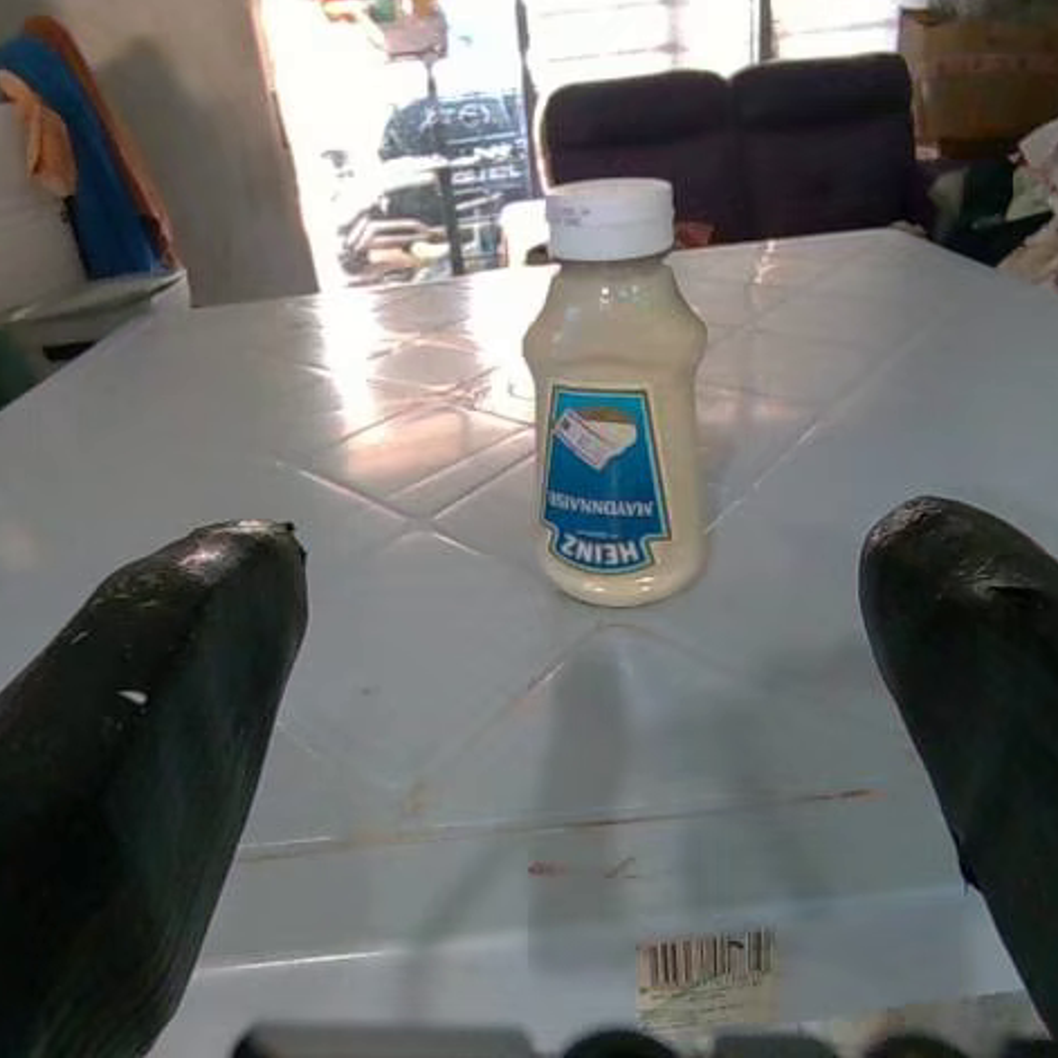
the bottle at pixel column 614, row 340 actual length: 13.4 centimetres.
